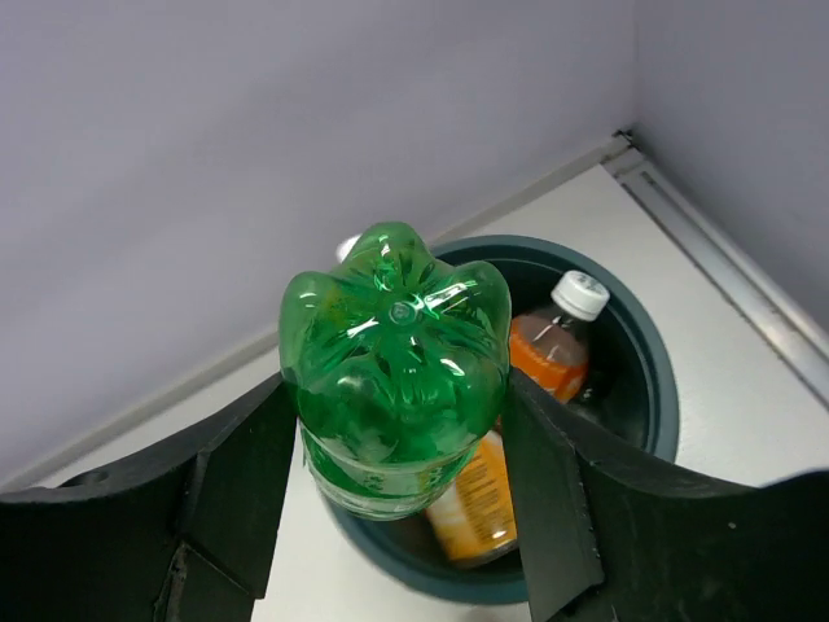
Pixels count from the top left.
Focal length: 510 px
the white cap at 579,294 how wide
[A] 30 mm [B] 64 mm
[A]
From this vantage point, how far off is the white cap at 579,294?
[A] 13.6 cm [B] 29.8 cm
[B]
